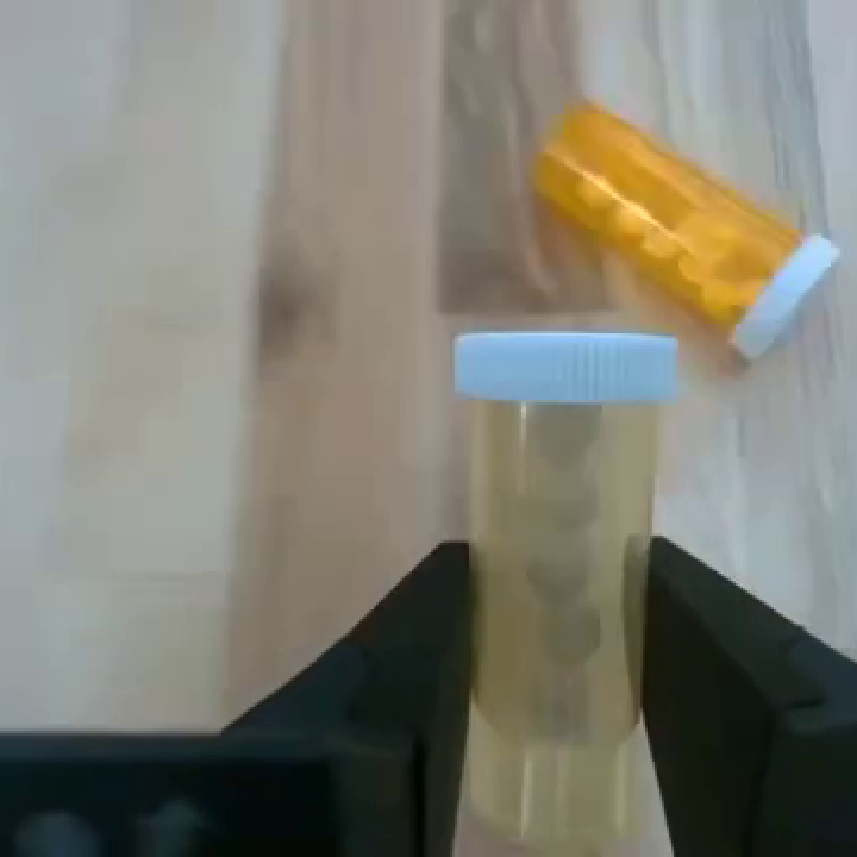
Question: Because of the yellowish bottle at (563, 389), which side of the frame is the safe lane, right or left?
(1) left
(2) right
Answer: (1)

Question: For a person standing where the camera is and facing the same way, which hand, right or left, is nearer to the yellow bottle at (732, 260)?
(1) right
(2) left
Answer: (1)

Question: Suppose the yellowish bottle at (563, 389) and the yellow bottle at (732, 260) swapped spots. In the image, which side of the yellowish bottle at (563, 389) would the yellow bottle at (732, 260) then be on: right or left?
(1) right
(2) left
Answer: (2)

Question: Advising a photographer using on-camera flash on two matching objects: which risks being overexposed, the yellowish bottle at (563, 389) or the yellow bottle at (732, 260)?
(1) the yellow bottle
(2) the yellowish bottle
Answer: (2)

